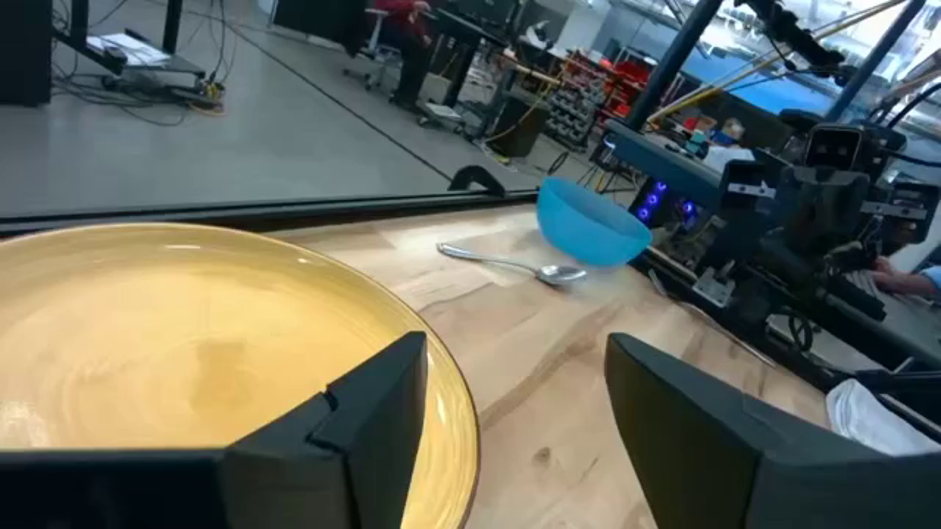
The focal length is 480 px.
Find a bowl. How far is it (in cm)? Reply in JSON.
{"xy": [590, 227], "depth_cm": 63.3}
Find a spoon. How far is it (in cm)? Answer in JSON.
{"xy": [556, 276], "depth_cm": 55.9}
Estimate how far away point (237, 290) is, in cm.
32.6
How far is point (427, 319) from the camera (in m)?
0.401
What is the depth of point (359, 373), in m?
0.081
